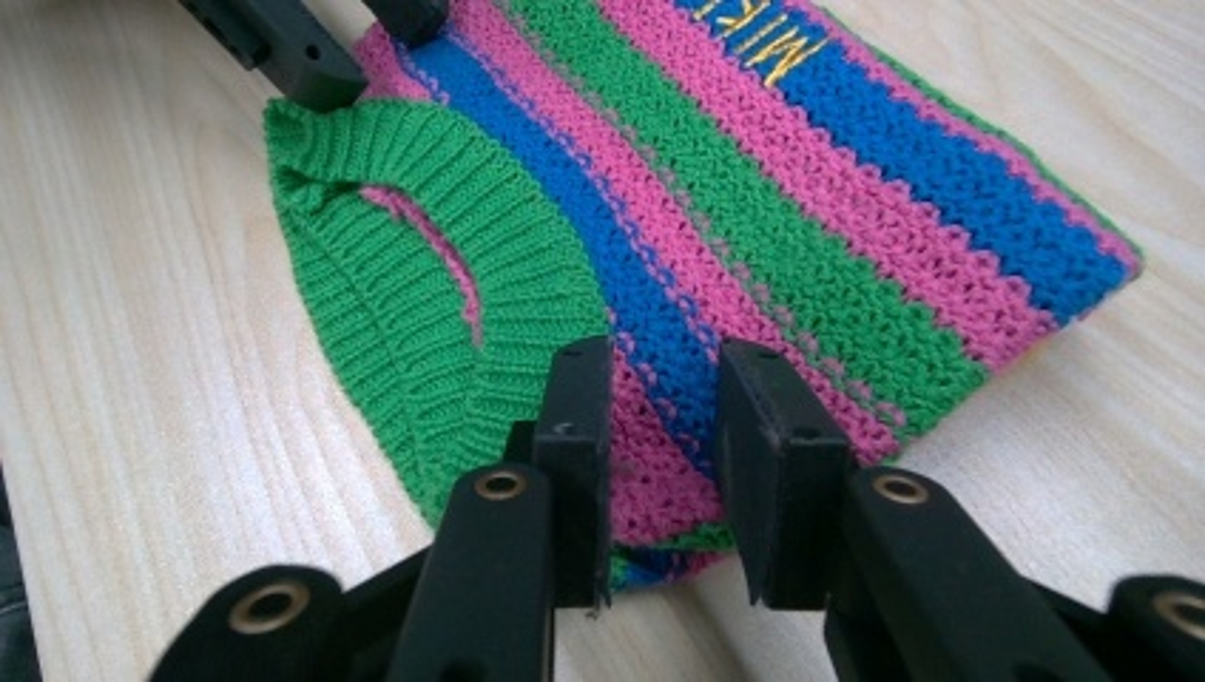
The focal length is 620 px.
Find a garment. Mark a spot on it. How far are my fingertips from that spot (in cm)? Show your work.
Where the fingertips would meet: at (650, 376), depth ≈ 11.2 cm
Garment: at (663, 174), depth ≈ 11.9 cm
Ahead = object depth - fingertip depth = 11.9 - 11.2 = 0.7 cm
Right of the fingertips ≈ 0.3 cm
Down from the fingertips ≈ -3.8 cm
Total distance = sqrt(ahead^2 + right^2 + down^2) = sqrt(0.7^2 + 0.3^2 + (-3.8)^2) = 3.9 cm
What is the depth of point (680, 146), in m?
0.12
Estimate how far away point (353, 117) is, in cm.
14.9
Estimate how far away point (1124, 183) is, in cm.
13.6
